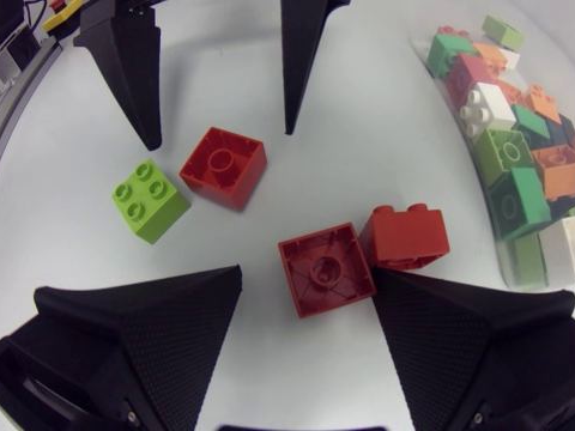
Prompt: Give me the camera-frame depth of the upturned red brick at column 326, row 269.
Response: I'd estimate 0.111 m.

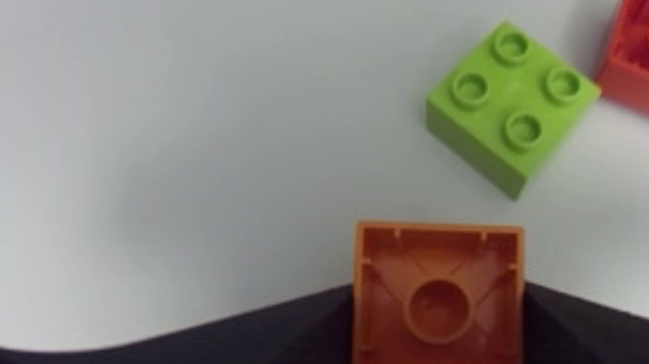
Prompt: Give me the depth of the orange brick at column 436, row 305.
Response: I'd estimate 0.097 m.

